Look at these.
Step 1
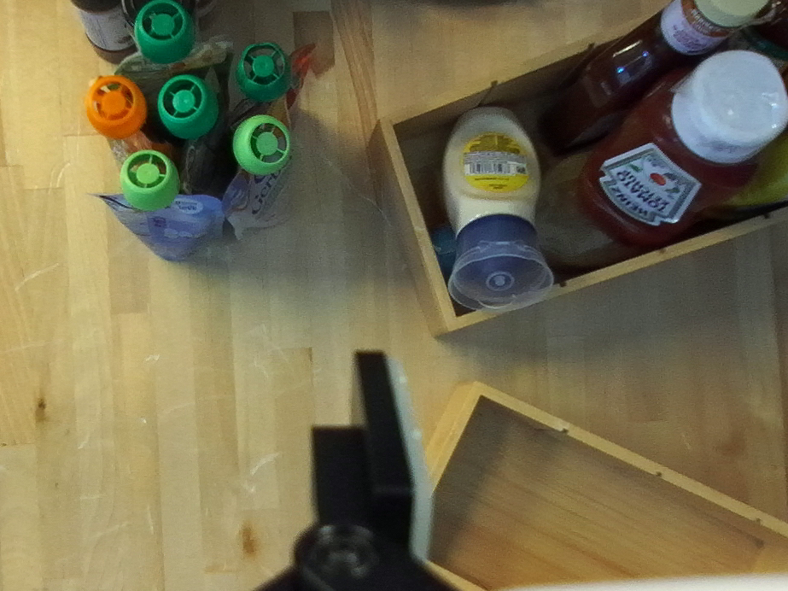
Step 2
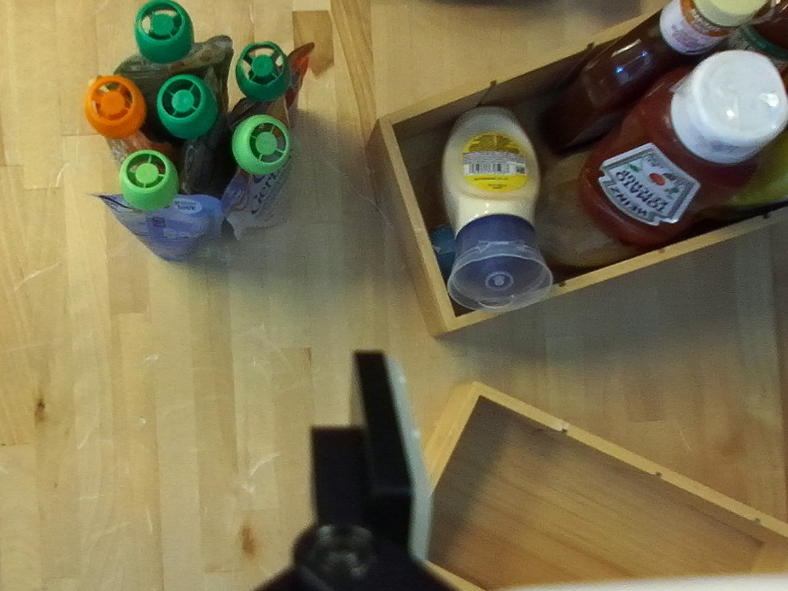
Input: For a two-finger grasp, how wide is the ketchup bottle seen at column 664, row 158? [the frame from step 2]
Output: 7.2 centimeters
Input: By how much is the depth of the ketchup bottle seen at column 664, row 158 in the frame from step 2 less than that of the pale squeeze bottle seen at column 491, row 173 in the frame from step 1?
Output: 7.7 centimeters
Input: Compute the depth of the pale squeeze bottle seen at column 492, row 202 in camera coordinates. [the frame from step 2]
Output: 55.4 centimeters
